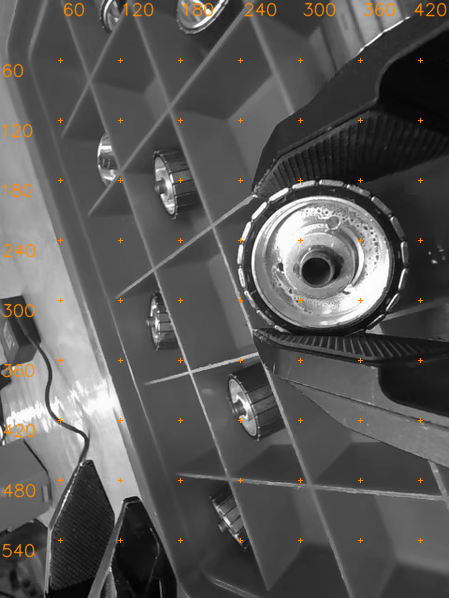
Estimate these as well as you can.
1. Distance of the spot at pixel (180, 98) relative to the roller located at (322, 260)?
Approx. 4.3 in.
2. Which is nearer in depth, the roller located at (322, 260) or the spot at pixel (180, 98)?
The roller located at (322, 260).
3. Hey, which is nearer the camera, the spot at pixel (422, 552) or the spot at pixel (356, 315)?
The spot at pixel (356, 315).
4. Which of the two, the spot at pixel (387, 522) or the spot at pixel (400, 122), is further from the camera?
The spot at pixel (387, 522).
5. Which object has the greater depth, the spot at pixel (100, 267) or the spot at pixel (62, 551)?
The spot at pixel (100, 267).
